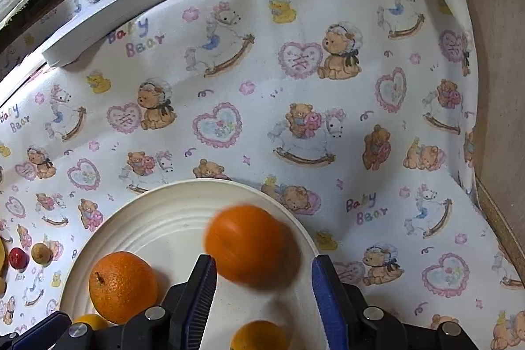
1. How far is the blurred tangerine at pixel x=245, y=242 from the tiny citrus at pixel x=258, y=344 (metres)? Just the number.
0.054
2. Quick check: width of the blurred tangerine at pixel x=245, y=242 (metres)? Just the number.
0.044
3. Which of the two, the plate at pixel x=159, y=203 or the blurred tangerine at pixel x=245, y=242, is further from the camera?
plate
